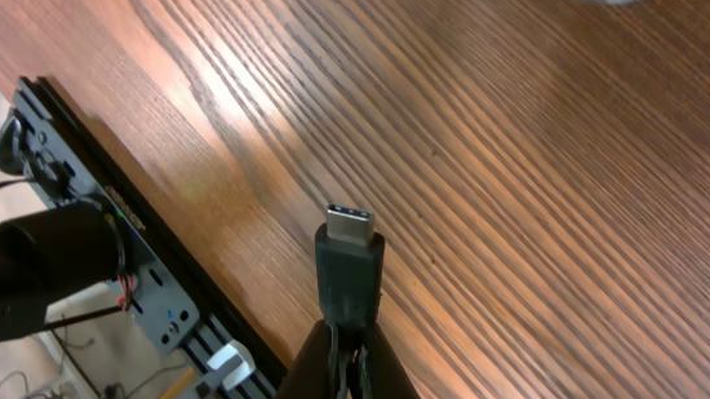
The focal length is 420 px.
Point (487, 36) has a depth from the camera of 8 inches.
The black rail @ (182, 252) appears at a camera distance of 12 inches.
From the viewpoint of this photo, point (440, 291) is 9 inches away.
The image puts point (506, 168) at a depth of 8 inches.
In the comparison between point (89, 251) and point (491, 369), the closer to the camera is point (491, 369).
